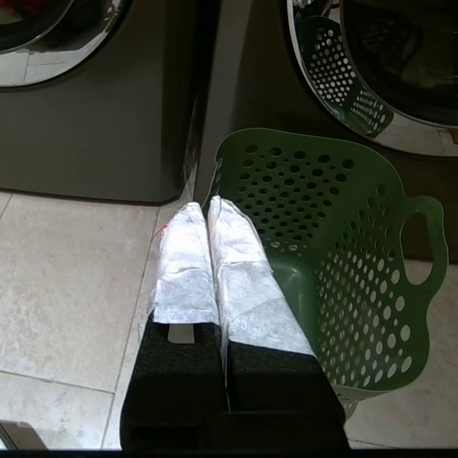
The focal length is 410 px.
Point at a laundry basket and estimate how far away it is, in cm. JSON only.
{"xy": [313, 186], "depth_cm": 70.6}
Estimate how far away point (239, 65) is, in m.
0.596
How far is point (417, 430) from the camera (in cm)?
67.5
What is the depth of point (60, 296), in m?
0.799
